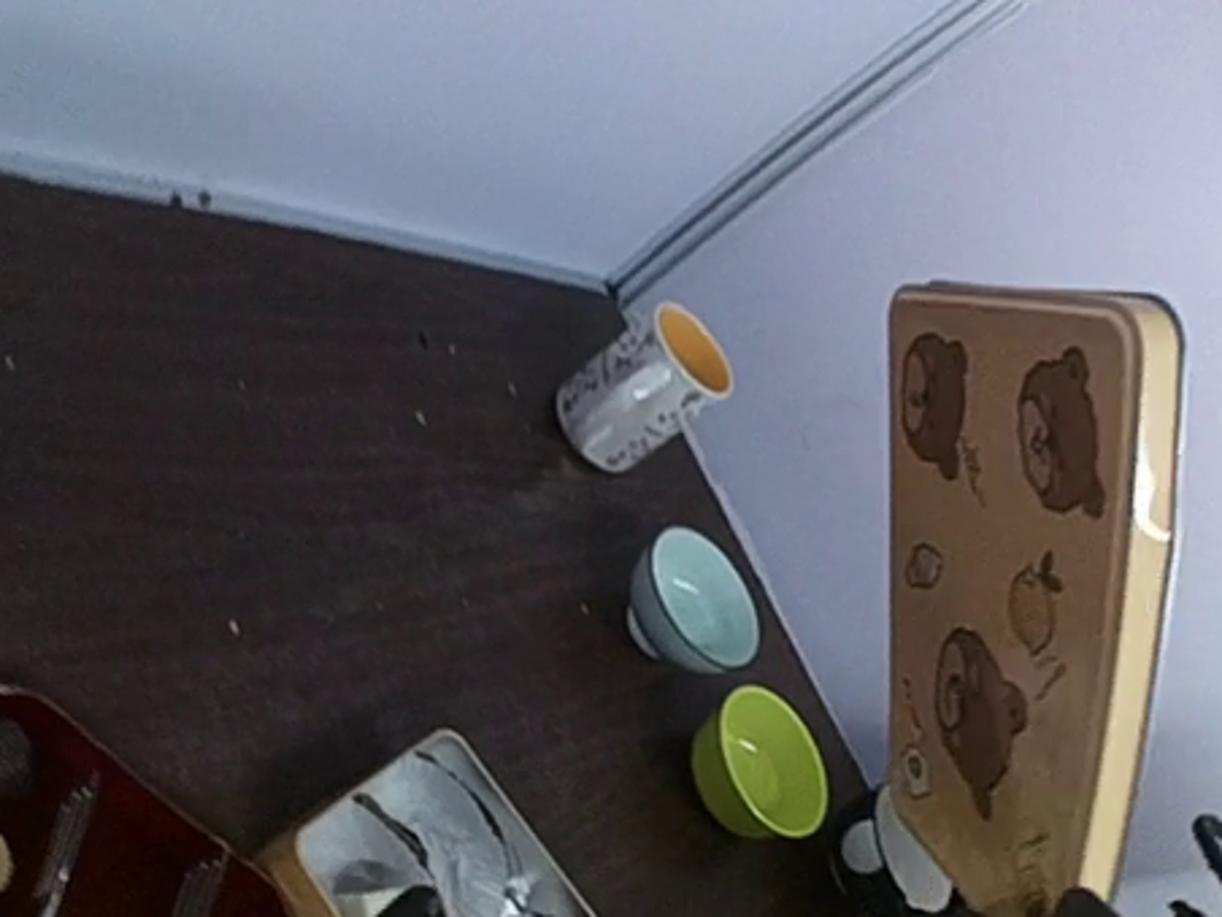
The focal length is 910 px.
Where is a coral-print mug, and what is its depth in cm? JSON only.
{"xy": [642, 390], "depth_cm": 67.1}
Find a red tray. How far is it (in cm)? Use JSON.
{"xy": [141, 842], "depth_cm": 30.0}
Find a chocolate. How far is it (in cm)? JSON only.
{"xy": [4, 761], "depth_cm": 25.5}
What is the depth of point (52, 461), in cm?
35.3
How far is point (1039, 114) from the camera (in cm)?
76.8
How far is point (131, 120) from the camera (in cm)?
44.7
